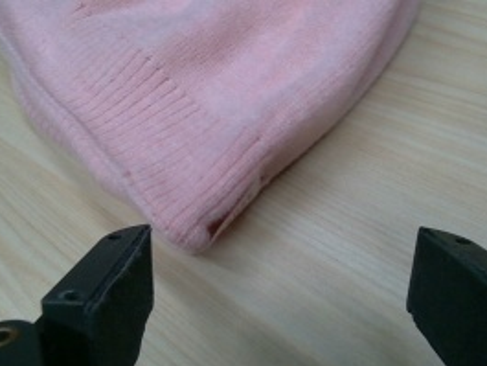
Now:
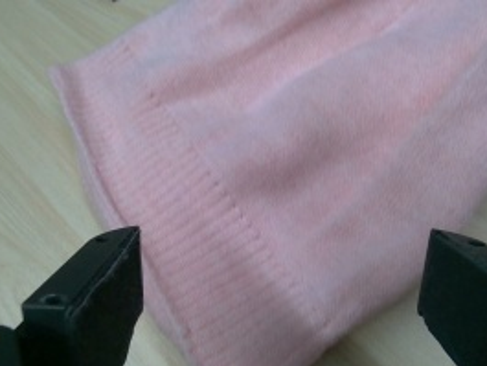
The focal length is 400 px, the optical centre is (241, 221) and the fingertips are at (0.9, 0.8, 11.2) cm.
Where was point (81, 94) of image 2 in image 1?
[13, 20]
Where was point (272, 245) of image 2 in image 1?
[207, 107]
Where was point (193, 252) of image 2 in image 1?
[132, 122]
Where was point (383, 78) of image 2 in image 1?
out of view
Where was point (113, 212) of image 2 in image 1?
[49, 99]
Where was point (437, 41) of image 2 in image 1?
out of view
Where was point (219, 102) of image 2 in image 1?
[149, 9]
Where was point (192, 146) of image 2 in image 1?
[122, 35]
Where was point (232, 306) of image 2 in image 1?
[170, 151]
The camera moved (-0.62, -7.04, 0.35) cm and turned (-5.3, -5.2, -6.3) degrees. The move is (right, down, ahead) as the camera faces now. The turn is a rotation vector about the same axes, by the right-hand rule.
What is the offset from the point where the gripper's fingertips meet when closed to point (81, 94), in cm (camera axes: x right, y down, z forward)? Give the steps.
Same point in image 1: (13, 20)
Lens distortion: small
With the camera's turn undone = (13, 20) rotated by (5.3, 5.2, 6.3) degrees = (73, -41)
Shift in y = -41 - 94 = -135 px
Pixels from centre = -41 - 221 = -262 px
Depth = (focal length * move down - pixels from centre * move ahead) / shift = (400 * (-7.04) - (-262) * 0.35) / (-135) = (-2816 - (-91.7)) / (-135) = -2724.3 / (-135) = 20.2 cm
Right of the camera = (x - centre x) * depth / focal length = (81 - 241) * 20.2 / 400 = -8.1 cm
Down from the camera = (y - centre y) * depth / focal length = (94 - 221) * 20.2 / 400 = -6.4 cm
Offset = (right, down, depth) - fingertips = (-8.1, -6.4, 20.2) - (0.9, 0.8, 11.2) = (-9.0, -7.2, 9.0) cm
Would the fingertips close on that exact spot? no
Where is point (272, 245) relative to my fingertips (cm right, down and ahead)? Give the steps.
Same point in image 1: (207, 107)
Lens distortion: small
With the camera's turn undone = (207, 107) rotated by (5.3, 5.2, 6.3) degrees = (258, 65)
Shift in y = 65 - 245 = -180 px
Pixels from centre = 65 - 221 = -156 px
Depth = (focal length * move down - pixels from centre * move ahead) / shift = (400 * (-7.04) - (-156) * 0.35) / (-180) = (-2816 - (-54.6)) / (-180) = -2761.4 / (-180) = 15.3 cm
Right of the camera = (x - centre x) * depth / focal length = (272 - 241) * 15.3 / 400 = 1.2 cm
Down from the camera = (y - centre y) * depth / focal length = (245 - 221) * 15.3 / 400 = 0.9 cm
Offset = (right, down, depth) - fingertips = (1.2, 0.9, 15.3) - (0.9, 0.8, 11.2) = (0.3, 0.1, 4.1) cm
Would the fingertips close on that exact spot? no
